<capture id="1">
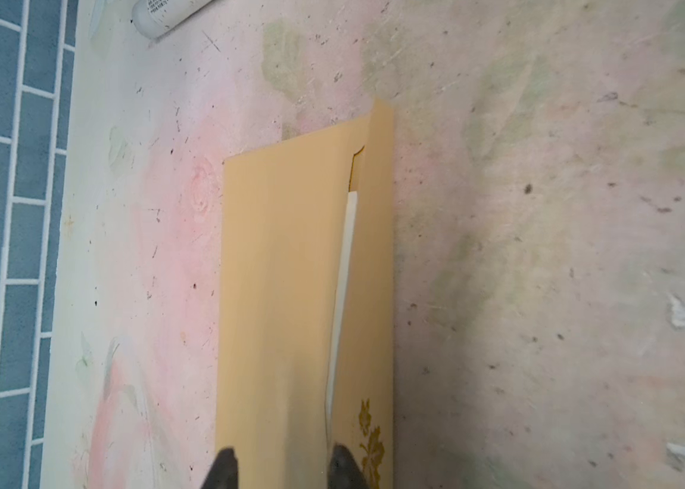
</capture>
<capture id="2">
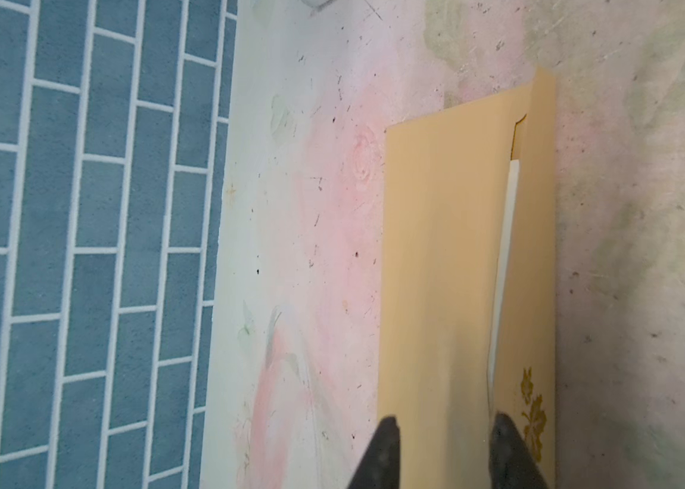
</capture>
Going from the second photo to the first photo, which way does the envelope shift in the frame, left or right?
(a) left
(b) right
(a)
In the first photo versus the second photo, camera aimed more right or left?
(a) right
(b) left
(a)
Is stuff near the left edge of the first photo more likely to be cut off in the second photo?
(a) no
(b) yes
(a)
